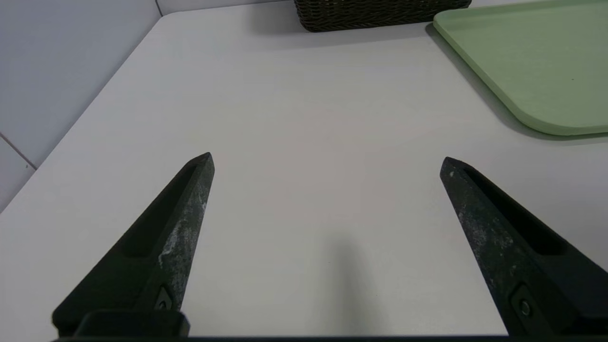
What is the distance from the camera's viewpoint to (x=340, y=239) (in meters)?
0.193

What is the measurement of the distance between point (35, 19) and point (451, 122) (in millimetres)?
397

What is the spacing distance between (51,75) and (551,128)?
17.93 inches

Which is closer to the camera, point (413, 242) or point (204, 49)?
point (413, 242)

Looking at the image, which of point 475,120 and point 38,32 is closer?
point 475,120

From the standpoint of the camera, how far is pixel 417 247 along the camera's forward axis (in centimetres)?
18.5

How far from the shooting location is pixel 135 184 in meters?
0.243

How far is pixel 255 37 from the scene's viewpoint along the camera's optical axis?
0.434 meters

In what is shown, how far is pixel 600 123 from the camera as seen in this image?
0.768ft

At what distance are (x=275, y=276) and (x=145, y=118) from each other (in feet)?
0.741

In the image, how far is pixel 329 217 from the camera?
20.5 cm

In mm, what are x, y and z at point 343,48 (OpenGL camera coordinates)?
(50, 157, -385)

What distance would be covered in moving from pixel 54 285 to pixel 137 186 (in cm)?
8.3

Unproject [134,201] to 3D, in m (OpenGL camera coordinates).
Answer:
(-0.128, -0.021, -0.230)

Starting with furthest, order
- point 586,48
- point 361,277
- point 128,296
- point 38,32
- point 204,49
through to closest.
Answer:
point 204,49 → point 586,48 → point 38,32 → point 361,277 → point 128,296

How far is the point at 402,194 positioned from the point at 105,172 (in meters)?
0.241

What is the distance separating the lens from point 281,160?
249mm

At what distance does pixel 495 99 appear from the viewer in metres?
0.284

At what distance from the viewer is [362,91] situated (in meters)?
0.311

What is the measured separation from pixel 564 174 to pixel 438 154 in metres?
0.084

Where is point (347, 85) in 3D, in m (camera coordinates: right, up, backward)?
(0.046, 0.093, -0.323)

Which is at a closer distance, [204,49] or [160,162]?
[160,162]

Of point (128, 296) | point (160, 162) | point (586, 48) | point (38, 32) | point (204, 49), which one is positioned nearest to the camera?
point (128, 296)
